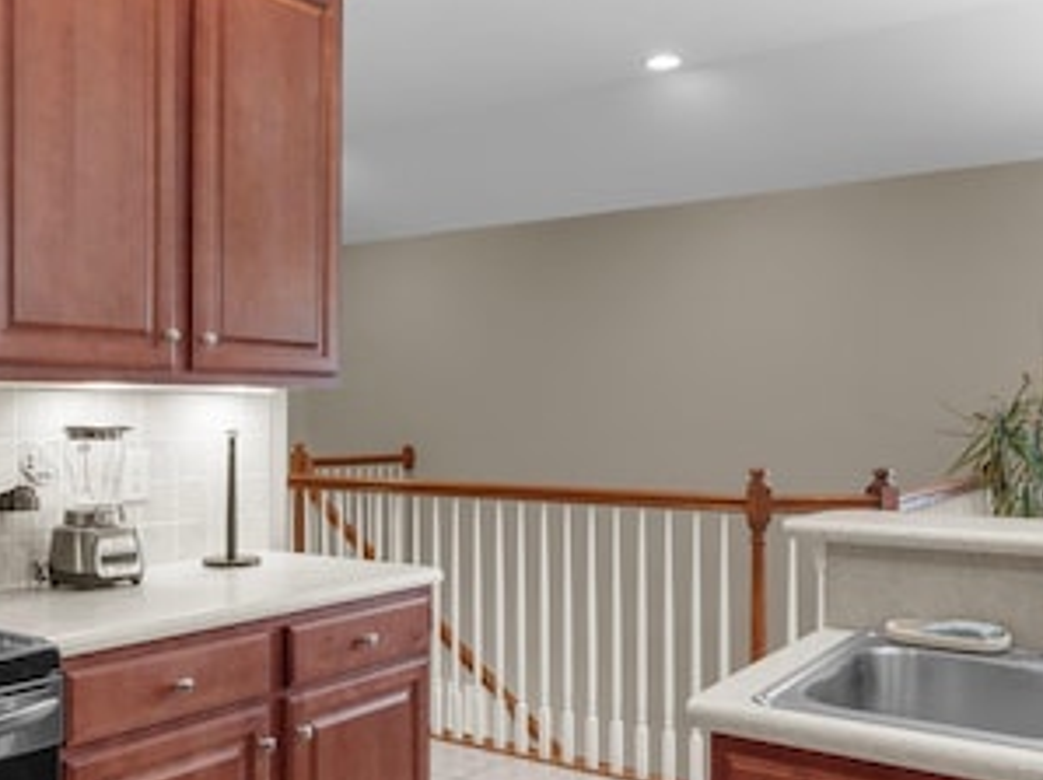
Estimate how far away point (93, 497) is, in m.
2.453
